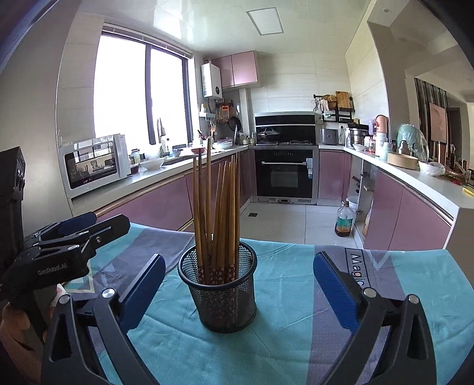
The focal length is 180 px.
**Question:** Dragging the oil bottle at (344, 219) to the left in the image: toward the centre or away from the centre?
**Answer:** toward the centre

**Question:** Which statement about distance from the camera is true: the oven at (284, 175) is nearer or the oil bottle at (344, 219) is nearer?
**Answer:** the oil bottle is nearer

**Question:** If the oven at (284, 175) and the oil bottle at (344, 219) swapped places, would the oven at (284, 175) end up farther from the camera than it is now?
**Answer:** no

**Question:** Suppose the robot wants the microwave at (92, 166) to leave its view as fast as possible. Should it rotate the camera left or right?
**Answer:** right

